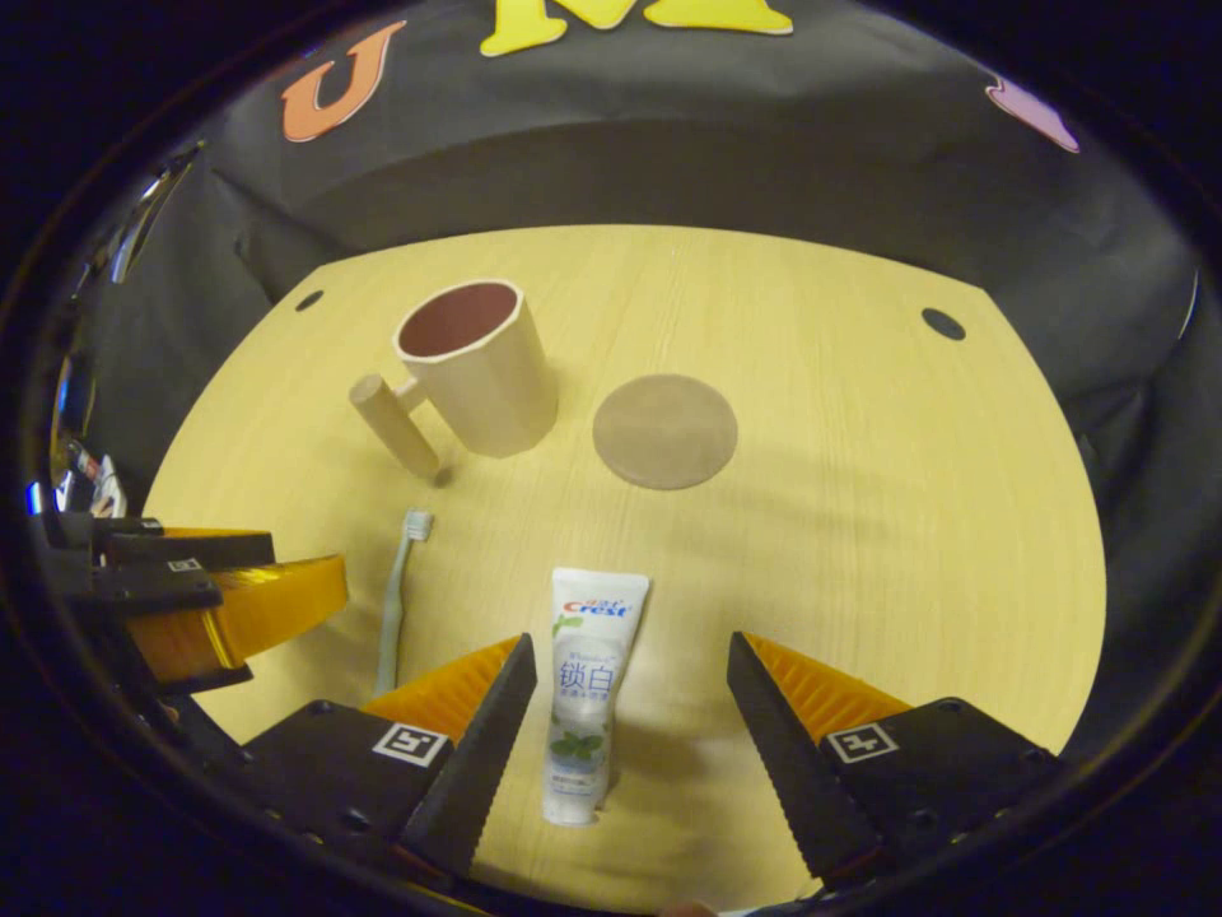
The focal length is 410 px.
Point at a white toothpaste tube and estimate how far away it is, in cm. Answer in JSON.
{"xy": [587, 688], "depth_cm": 15.5}
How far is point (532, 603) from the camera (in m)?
0.195
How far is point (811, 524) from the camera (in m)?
0.207
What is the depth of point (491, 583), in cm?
20.1
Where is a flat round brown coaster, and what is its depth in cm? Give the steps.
Pixel: (665, 431)
Edges: (592, 431), (738, 431)
Size in pixels = 738 − 592 = 146 px
Real size ≈ 8.8 cm
Depth = focal length × real size / size in pixels = 410 × 8.8 / 146 = 24.7 cm
